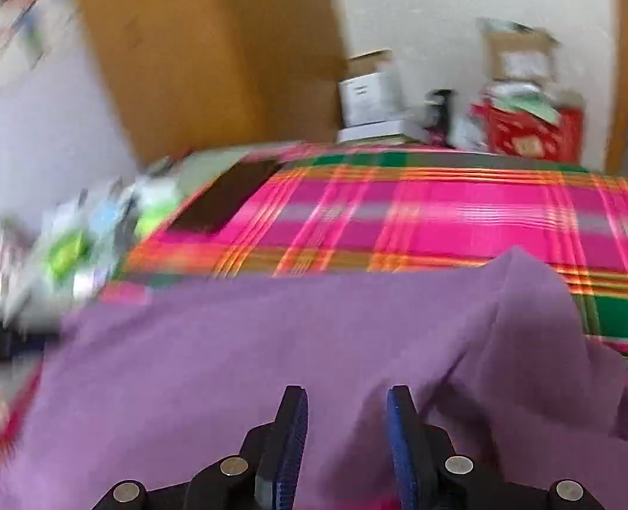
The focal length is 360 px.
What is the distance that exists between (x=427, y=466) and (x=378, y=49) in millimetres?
1402

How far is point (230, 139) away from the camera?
107.7 centimetres

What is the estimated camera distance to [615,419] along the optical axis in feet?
0.401

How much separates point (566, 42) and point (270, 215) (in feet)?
3.596

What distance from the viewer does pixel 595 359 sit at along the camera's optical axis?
150mm

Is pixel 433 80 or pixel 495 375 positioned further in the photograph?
pixel 433 80

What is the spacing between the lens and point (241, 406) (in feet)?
0.605

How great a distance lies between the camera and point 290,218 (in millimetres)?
360

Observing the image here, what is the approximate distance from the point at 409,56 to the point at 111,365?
1303 millimetres

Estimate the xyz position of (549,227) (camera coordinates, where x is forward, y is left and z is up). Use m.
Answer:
(0.259, -0.195, 0.029)

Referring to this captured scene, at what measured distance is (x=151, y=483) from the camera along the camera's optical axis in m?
0.161

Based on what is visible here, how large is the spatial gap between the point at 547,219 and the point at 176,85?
1124 millimetres

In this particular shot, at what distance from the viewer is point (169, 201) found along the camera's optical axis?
0.621 m

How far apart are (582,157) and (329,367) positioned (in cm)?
126.3

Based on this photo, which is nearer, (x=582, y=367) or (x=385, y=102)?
(x=582, y=367)

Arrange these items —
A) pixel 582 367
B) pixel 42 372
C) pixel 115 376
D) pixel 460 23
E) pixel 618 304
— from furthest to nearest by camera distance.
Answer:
pixel 460 23, pixel 42 372, pixel 115 376, pixel 618 304, pixel 582 367

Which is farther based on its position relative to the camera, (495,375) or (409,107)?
(409,107)

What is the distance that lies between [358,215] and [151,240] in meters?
0.248

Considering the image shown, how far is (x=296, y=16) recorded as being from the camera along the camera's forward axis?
39.04 inches

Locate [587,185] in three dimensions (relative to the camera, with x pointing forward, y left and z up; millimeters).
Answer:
(288, -270, 81)

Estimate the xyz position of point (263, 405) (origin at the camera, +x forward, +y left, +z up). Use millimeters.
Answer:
(182, 28, -79)

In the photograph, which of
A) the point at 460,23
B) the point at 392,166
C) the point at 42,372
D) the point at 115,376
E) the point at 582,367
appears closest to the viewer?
the point at 582,367

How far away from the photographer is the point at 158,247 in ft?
1.279
